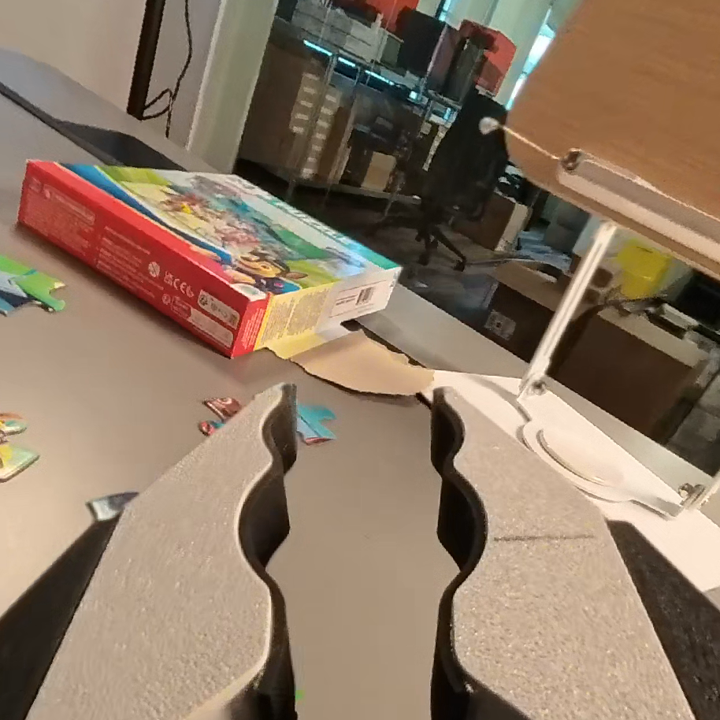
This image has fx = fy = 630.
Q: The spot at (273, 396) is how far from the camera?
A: 12.9 centimeters
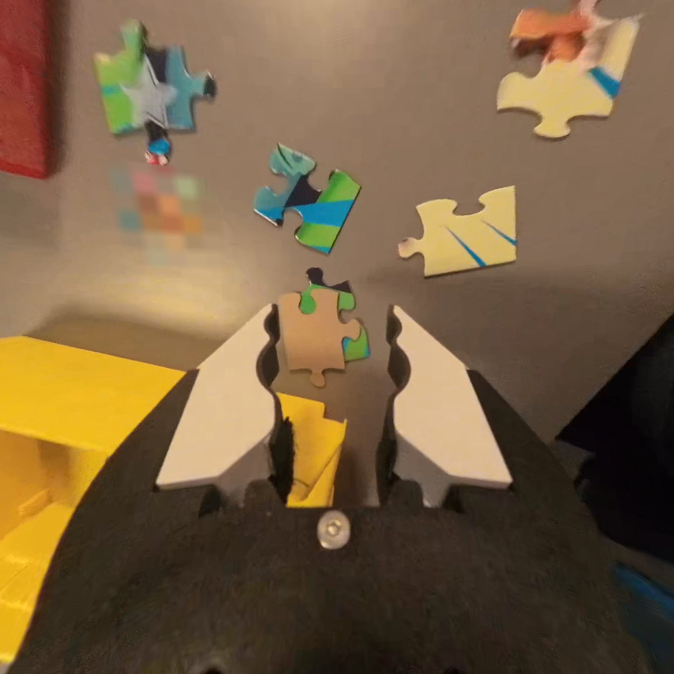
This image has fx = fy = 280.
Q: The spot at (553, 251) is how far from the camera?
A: 17.7 centimeters
